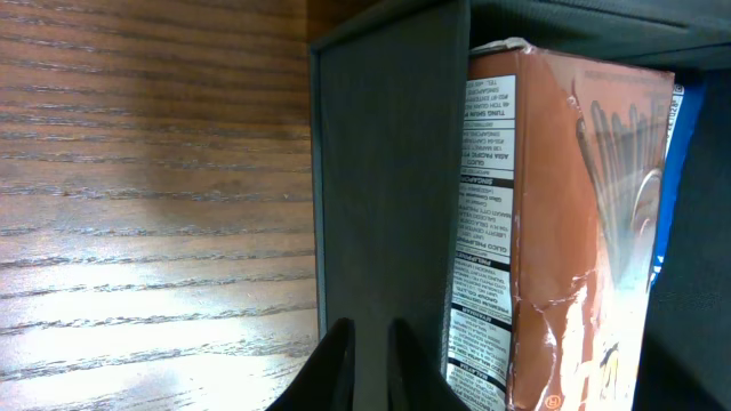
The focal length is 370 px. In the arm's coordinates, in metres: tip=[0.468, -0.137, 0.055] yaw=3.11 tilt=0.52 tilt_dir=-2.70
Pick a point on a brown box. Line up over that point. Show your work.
Brown box: pixel (567, 112)
Where the gripper would land: (297, 256)
Gap right in the image ≈ 0.032 m
Gap up in the image ≈ 0.056 m
Image right, in the arm's axes = (cos(yaw), sin(yaw)) = (cos(3.11), sin(3.11)) = (-1.000, 0.032)
Image up, in the arm's axes = (-sin(yaw), cos(yaw)) = (-0.032, -1.000)
Move = gap right * image right + gap up * image up = 0.032 * (-1.000, 0.032) + 0.056 * (-0.032, -1.000) = (-0.034, -0.055) m
Target = tip + move = (0.468, -0.137) + (-0.034, -0.055) = (0.434, -0.192) m
Length of the move = sqrt((-0.034)^2 + (-0.055)^2) = 0.065 m
Lined up before the move (within 0.02 m)? 0.065 >= 0.02, so no
